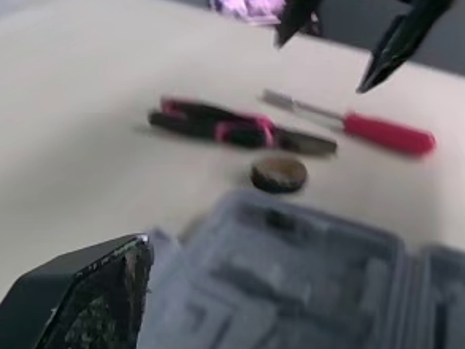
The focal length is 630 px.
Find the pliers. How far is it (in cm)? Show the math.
Position in the image: (180, 116)
Opposite edges: (152, 111), (335, 147)
Span in pixels = sqrt((335 - 152)^2 + (147 - 111)^2) = 187 px
Actual span ≈ 15.1 cm
Depth = focal length * actual span / span in pixels = 630 * 15.1 / 187 = 50.9 cm
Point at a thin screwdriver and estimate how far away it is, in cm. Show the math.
Position in the image: (405, 140)
Opposite edges: (264, 96), (434, 149)
Span in pixels = sqrt((434 - 264)^2 + (149 - 96)^2) = 178 px
Actual span ≈ 16.8 cm
Depth = focal length * actual span / span in pixels = 630 * 16.8 / 178 = 59.5 cm
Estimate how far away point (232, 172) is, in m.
0.456
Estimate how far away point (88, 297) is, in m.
0.074
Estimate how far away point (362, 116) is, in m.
0.564
